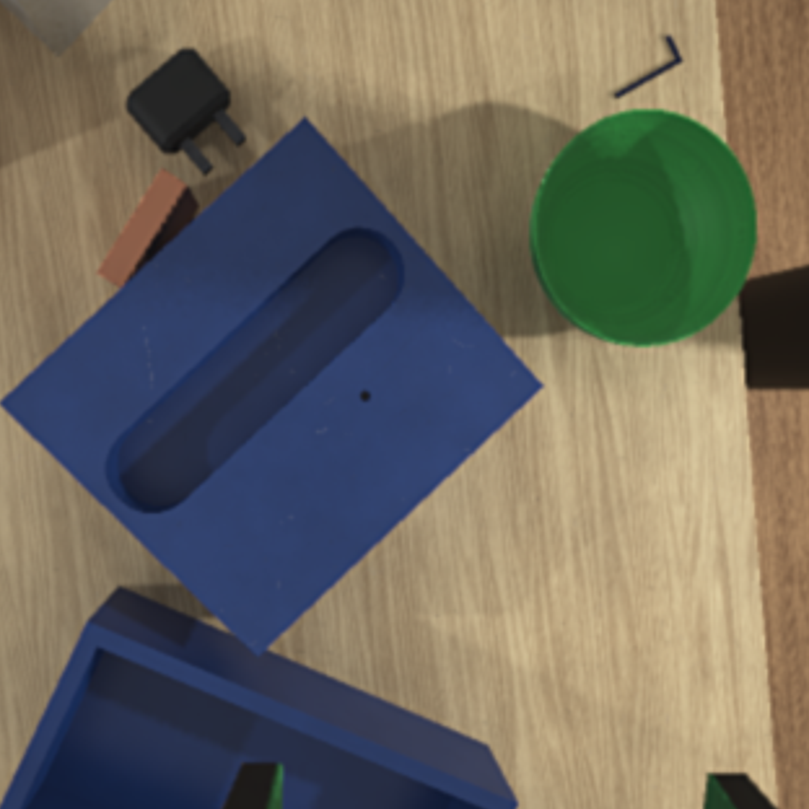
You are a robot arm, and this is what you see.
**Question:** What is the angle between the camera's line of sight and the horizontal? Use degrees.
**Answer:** Approx. 82 deg

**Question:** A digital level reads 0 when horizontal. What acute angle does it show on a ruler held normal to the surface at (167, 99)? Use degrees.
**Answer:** Approx. 90 deg

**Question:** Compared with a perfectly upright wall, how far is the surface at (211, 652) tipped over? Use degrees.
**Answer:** Approx. 0 deg

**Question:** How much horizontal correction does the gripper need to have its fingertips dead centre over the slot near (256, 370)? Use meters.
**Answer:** Approx. 0.106 metres

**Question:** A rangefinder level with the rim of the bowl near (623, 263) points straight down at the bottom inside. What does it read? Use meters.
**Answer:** Approx. 0.042 metres

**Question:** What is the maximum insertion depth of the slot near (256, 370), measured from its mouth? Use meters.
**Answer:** Approx. 0.022 metres

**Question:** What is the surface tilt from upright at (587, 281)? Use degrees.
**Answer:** Approx. 89 deg

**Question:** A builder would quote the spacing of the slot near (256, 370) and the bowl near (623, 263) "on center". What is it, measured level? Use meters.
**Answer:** Approx. 0.199 metres

